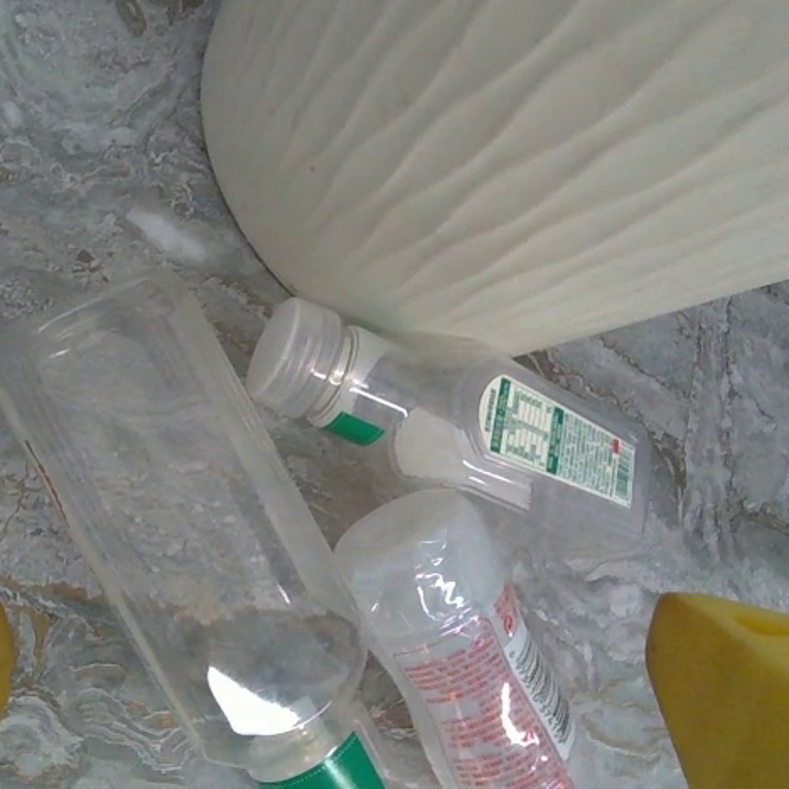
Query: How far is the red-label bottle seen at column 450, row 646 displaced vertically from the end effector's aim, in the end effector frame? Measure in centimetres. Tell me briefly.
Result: A correction of 9.7 centimetres down.
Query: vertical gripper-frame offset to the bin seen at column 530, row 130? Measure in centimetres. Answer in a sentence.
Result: Move 5.9 centimetres up.
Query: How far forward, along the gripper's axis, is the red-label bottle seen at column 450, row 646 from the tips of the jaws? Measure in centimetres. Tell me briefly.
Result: Roughly 8.8 centimetres.
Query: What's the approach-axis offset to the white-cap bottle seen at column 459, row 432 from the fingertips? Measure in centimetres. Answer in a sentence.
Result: I'd say 13.4 centimetres.
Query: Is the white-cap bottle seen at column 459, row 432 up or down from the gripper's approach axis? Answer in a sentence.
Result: Move the gripper down.
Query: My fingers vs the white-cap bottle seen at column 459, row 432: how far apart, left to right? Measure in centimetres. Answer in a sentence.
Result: My estimate is 4.7 centimetres right.
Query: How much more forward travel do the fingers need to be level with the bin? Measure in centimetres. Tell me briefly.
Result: Around 9.7 centimetres to go.
